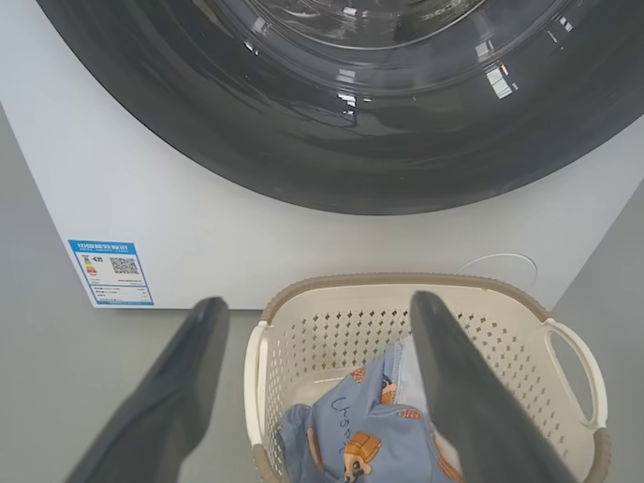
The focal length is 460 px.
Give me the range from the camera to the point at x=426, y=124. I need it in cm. The depth is 35.2 cm.
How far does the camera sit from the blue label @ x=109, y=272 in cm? I'd estimate 48.8 cm.
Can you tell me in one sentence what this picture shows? A gripper with two dark fingers hovers over a cream laundry basket holding blue patterned fabric, in front of a white front-loading laundry machine with a large round dark door.
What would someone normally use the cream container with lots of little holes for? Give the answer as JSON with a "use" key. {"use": "holding and carrying laundry"}
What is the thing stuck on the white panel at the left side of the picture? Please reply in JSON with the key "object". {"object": "blue and white energy label with a QR code"}
